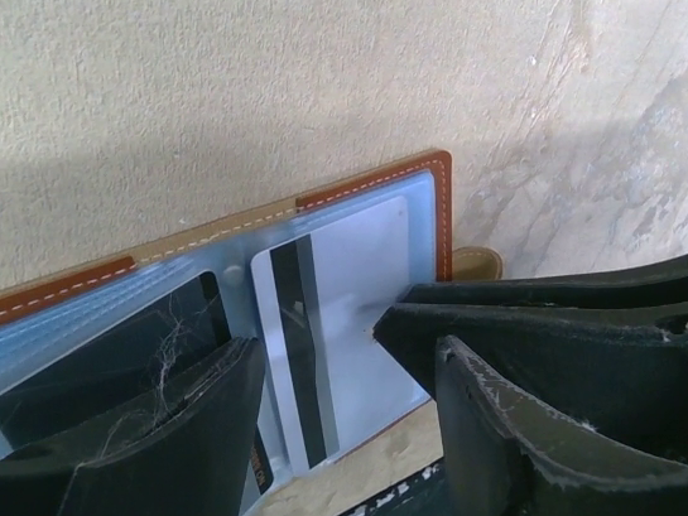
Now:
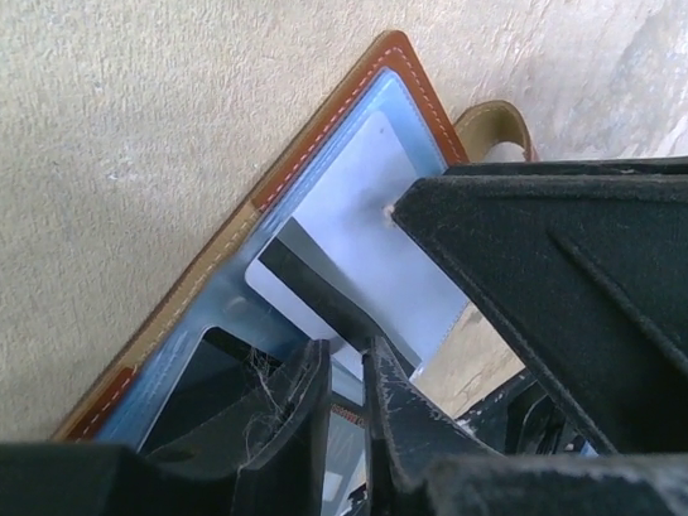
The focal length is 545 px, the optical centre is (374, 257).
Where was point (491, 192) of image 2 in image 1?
moved
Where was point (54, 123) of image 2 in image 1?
[143, 181]
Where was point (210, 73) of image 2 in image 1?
[261, 142]
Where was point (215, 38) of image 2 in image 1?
[267, 115]
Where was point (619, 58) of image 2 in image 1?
[639, 118]
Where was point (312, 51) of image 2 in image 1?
[345, 122]
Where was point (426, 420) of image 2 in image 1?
on the gripper
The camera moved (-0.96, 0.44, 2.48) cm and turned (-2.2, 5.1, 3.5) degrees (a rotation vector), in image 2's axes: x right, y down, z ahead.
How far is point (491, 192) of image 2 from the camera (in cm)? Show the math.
In image 1: it moved, so can't triangulate
Estimated depth ≈ 11.9 cm
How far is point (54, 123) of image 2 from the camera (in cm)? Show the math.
In image 1: (143, 181)
Lens distortion: small
Without the rotation = (143, 181) rotated by (2.2, -5.1, -3.5) degrees = (77, 172)
Disparity in y = 172 − 123 = 49 px
Pixels from centre = 172 − 257 = -85 px
Depth = (focal length × move down − pixels from centre × move ahead) / disparity = (545 × 0.44 − (-85) × 2.48) / 49 = (239.8 − (-210.8)) / 49 = 450.6 / 49 = 9.2 cm
